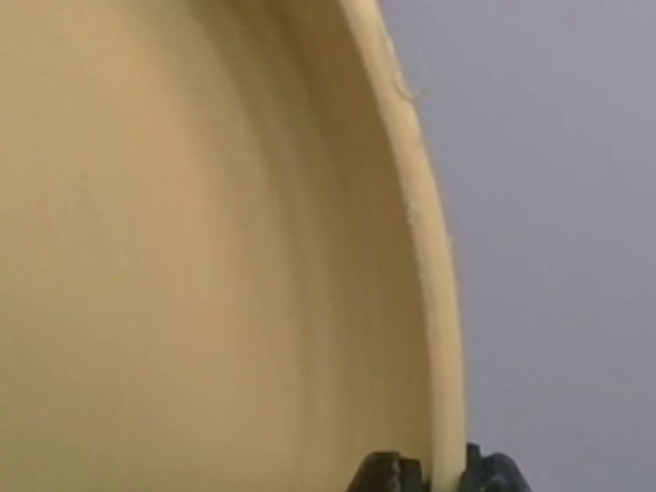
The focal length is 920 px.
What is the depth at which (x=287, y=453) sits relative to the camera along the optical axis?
12.0 cm

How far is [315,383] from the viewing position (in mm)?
116

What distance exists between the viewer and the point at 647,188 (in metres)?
0.468

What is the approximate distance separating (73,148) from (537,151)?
1.270 ft

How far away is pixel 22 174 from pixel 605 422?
0.440m

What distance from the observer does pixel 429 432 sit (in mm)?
89

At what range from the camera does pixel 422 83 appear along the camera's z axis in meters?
0.488

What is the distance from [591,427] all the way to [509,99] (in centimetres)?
18.9

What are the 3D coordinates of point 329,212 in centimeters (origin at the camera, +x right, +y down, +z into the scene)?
(0.0, -0.4, 10.8)

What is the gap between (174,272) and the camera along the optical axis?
123 mm

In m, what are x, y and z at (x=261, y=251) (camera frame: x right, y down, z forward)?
(-0.008, 0.001, 0.117)

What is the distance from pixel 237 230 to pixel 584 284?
401 mm

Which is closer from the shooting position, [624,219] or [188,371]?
[188,371]

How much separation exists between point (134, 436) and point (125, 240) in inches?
1.05

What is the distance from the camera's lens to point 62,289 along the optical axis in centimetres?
12.7

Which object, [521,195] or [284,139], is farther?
[521,195]

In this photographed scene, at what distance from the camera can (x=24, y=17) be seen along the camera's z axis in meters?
0.120

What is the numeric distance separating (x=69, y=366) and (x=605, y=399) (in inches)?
16.65

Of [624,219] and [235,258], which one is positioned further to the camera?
[624,219]

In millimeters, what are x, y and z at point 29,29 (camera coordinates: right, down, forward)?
(-38, -28, 120)

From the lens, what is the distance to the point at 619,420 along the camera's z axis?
1.645 ft
